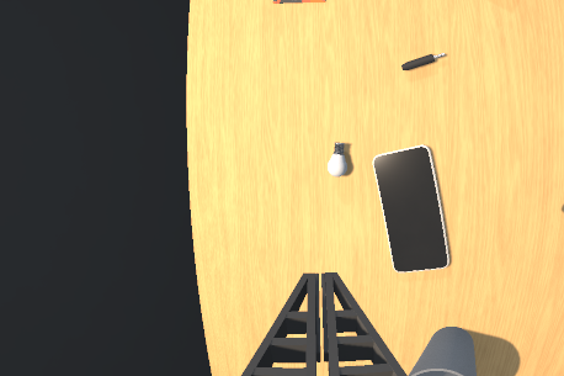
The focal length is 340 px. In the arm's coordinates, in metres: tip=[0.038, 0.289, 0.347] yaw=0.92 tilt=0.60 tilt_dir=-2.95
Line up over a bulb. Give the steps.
Bulb: at (338, 160)
Spot straight below the gripper: (433, 182)
Error right in the picture ≈ -0.112 m
Error up in the picture ≈ 0.025 m
Picture right, in the arm's axes = (cos(yaw), sin(yaw)) = (cos(0.92), sin(0.92)) = (0.606, 0.796)
Picture up, in the arm's axes = (-sin(yaw), cos(yaw)) = (-0.796, 0.606)
Move = error right × picture right + error up × picture up = -0.112 × (0.606, 0.796) + 0.025 × (-0.796, 0.606) = (-0.088, -0.074) m
New position = tip + move = (0.038, 0.289) + (-0.088, -0.074) = (-0.050, 0.215) m
Distance to move = √((-0.088)² + (-0.074)²) = 0.115 m
Lined up already (within 0.02 m)? 0.115 ≥ 0.02, so no
